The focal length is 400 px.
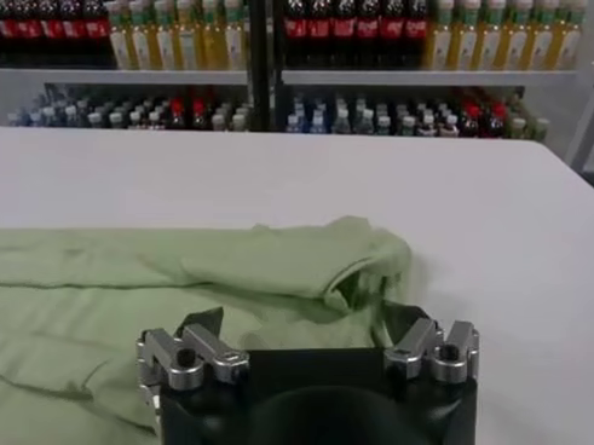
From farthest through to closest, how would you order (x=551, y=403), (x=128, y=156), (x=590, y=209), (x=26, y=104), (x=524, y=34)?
(x=26, y=104), (x=524, y=34), (x=128, y=156), (x=590, y=209), (x=551, y=403)

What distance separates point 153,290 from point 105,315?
39mm

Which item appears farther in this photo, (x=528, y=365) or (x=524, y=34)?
(x=524, y=34)

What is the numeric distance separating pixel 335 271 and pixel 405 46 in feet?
3.630

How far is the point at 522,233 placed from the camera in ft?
1.326

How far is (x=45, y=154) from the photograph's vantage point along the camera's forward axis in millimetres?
556

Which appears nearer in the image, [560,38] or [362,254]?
[362,254]

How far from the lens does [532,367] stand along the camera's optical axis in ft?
0.895

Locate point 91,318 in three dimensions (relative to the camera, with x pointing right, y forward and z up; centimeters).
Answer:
(-15.6, 30.0, -7.3)

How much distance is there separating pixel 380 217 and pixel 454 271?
10.1 centimetres

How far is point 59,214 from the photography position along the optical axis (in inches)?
16.84

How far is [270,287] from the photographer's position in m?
0.298

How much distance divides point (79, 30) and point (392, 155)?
1157 millimetres

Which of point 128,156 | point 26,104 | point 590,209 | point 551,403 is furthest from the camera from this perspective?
point 26,104

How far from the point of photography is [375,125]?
133.8 cm

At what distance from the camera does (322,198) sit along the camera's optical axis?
1.507 feet

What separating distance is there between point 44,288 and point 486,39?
127.3 centimetres

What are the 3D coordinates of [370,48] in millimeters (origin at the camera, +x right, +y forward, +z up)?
(222, 1210, 521)

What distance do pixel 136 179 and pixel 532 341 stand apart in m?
0.445

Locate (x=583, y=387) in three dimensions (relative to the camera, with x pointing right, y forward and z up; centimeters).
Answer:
(18.8, 26.0, -10.8)

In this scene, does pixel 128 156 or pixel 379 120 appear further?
pixel 379 120

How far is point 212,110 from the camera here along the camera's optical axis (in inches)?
55.00

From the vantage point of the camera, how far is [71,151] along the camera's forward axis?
1.850 ft
